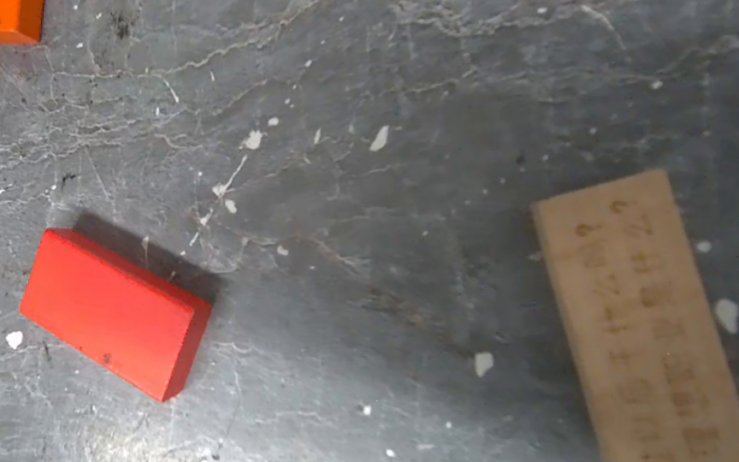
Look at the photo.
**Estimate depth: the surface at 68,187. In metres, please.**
~0.184 m.

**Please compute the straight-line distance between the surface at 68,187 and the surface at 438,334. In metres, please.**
~0.129 m.

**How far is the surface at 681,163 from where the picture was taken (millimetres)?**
~164 mm.

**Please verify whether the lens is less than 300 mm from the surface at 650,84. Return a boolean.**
True

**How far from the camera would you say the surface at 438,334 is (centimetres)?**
~16.9 cm.

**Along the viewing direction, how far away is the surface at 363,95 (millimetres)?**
~172 mm.

